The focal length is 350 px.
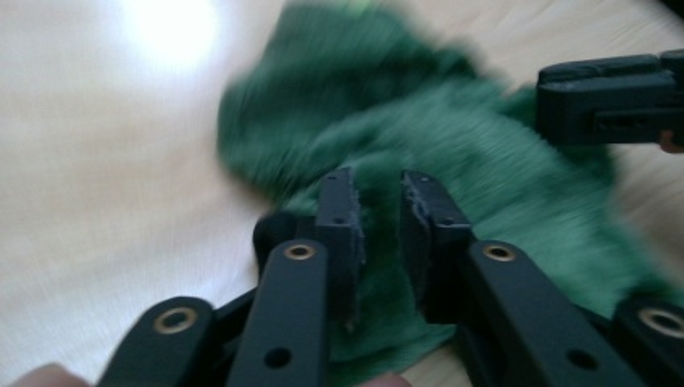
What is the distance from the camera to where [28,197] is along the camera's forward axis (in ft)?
0.357

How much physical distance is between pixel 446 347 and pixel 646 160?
197 mm

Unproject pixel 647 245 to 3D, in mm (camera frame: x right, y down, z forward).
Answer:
(156, 27, 177)

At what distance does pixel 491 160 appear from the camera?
0.118 m

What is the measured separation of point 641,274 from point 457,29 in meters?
0.170

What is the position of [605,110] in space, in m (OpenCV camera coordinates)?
(0.088, -0.028, 0.117)

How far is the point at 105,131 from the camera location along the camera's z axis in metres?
0.126

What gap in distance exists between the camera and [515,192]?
0.119 metres

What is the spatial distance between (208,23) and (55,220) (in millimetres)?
109

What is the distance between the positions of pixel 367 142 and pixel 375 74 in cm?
4.9

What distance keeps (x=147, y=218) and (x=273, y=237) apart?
5.0 centimetres

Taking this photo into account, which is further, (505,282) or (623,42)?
(623,42)

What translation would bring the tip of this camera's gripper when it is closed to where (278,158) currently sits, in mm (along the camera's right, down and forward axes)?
(-31, -19, 7)

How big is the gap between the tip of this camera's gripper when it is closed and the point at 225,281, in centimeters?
5.2

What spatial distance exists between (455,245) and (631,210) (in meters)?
0.174

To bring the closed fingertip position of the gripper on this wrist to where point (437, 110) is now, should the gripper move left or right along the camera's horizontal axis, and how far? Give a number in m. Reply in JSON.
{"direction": "right", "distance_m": 0.027}

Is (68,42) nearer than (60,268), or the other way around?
(60,268)

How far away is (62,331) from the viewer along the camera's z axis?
96 millimetres

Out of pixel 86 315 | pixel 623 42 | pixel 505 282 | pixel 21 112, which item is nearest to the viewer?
pixel 505 282

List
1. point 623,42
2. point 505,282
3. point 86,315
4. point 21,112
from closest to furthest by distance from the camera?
point 505,282
point 86,315
point 21,112
point 623,42

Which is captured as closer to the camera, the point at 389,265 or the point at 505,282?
the point at 505,282

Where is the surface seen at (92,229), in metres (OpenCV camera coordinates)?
(-0.079, 0.011, 0.110)

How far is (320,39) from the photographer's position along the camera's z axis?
13.9cm

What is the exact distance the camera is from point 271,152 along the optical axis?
123 millimetres

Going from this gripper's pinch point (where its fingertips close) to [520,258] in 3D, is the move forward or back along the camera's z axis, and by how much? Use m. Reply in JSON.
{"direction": "back", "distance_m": 0.047}

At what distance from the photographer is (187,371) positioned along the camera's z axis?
0.048 meters

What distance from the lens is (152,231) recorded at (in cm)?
11.5
